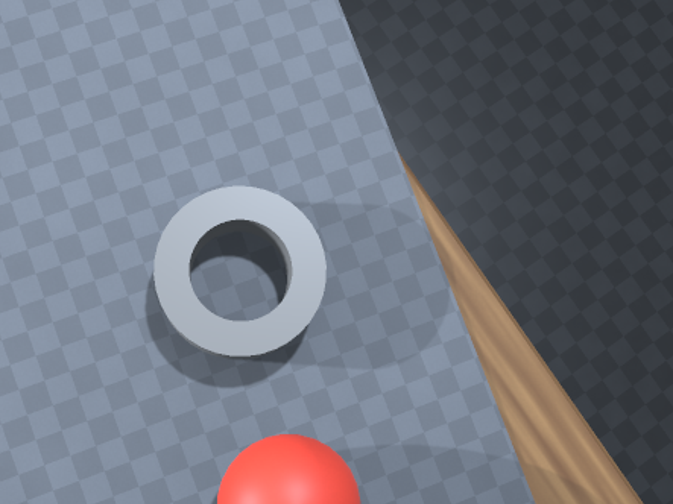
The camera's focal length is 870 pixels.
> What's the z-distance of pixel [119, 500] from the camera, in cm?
approx. 27 cm
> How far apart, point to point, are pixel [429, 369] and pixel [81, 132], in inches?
approx. 6 in
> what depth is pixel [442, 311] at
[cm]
approx. 29 cm
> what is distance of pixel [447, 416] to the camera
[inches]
approx. 11 in
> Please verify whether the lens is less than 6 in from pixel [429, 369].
no
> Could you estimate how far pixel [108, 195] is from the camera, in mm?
approx. 286 mm
